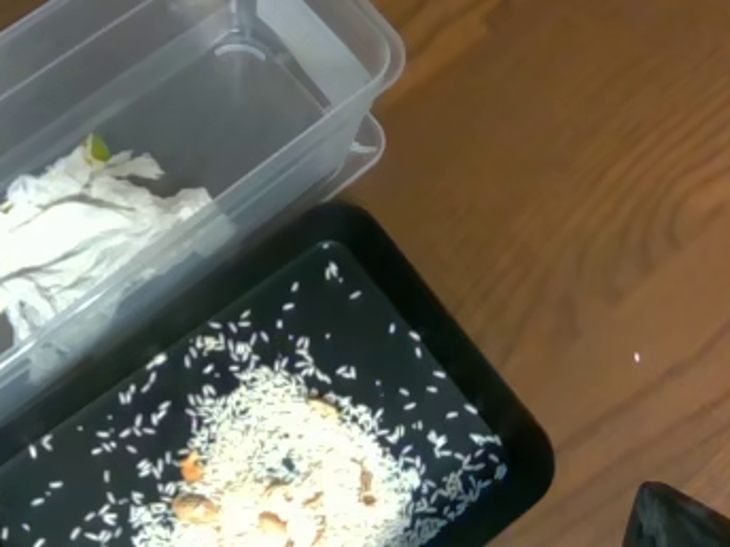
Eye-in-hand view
The estimated depth of the point at column 542, row 274 from the camera is 430 millimeters.
Of the point at column 508, row 232 and the point at column 43, row 346, the more remote from the camera is the point at column 508, row 232.
The distance from the point at column 542, row 274 to the point at column 168, row 374 is 229 millimeters.
Subtracting the depth of the point at column 168, row 374 from that of the point at column 612, row 246 gives 66 millimeters.
The actual distance between the point at column 650, row 215 and the point at column 43, row 346 is close to 363 millimeters.
